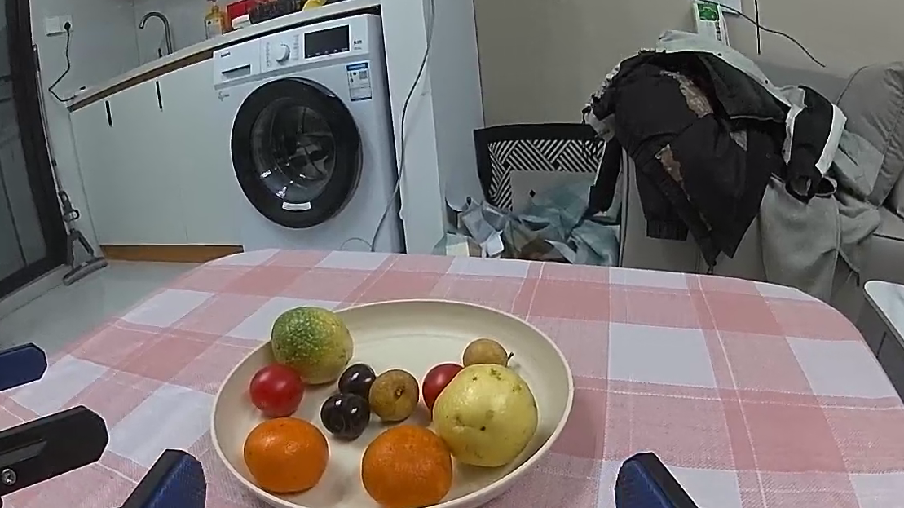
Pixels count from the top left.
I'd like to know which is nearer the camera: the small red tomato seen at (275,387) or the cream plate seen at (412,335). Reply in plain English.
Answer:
Between the small red tomato seen at (275,387) and the cream plate seen at (412,335), the one closer to the camera is the small red tomato.
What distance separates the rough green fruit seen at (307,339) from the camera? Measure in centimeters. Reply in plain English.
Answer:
From the viewpoint of this photo, the rough green fruit seen at (307,339) is 28 cm away.
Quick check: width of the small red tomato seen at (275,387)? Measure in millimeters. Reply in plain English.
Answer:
The small red tomato seen at (275,387) is roughly 31 mm across.
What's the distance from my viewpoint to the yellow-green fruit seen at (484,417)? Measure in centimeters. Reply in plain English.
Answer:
The distance between the lens and the yellow-green fruit seen at (484,417) is 20 cm.
